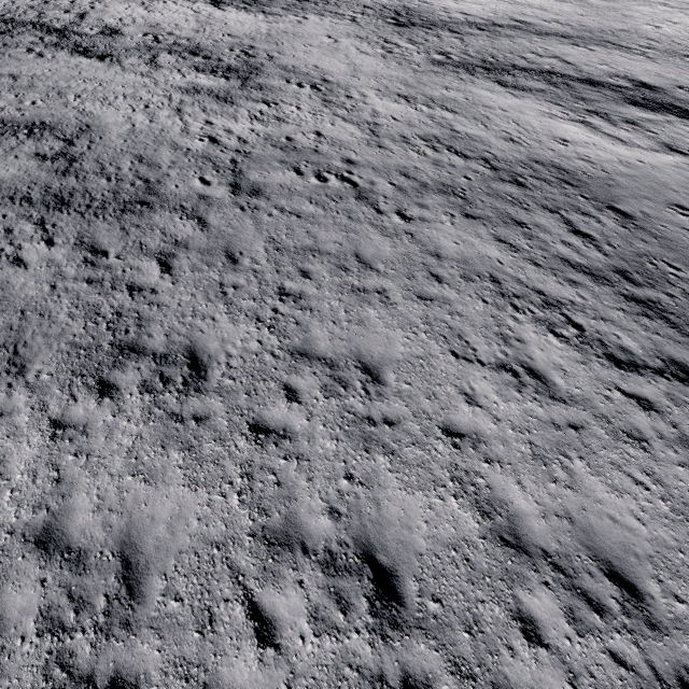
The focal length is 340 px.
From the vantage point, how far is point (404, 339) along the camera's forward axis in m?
8.98

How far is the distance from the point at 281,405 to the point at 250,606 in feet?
11.7

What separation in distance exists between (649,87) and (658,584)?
32.5 m

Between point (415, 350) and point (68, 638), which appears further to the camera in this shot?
point (415, 350)

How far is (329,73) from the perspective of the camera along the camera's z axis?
74.2 ft

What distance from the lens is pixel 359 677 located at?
16.3ft

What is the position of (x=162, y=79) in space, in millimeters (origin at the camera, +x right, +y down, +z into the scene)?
(-10859, -15791, 20500)

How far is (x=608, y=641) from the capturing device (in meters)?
5.36

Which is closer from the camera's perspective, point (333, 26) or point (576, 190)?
point (576, 190)

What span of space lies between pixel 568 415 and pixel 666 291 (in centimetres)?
649

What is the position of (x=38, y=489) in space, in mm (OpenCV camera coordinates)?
(-5668, 2679, 6375)

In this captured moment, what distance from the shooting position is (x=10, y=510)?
614cm

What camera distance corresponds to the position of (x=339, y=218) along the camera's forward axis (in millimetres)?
12312

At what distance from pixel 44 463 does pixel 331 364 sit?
6.02m

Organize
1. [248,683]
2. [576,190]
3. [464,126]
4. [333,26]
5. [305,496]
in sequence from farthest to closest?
[333,26], [464,126], [576,190], [305,496], [248,683]

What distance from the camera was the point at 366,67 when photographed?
23.9 meters

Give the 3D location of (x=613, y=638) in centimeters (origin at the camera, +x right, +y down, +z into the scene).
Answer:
(419, 460, 538)

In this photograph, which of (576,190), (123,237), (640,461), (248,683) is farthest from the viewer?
(576,190)

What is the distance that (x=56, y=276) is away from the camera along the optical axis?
9.84 meters

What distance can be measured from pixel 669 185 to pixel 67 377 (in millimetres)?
22967

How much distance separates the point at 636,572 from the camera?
5.97 m

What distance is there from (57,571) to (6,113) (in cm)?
2156

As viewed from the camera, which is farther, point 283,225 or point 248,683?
point 283,225
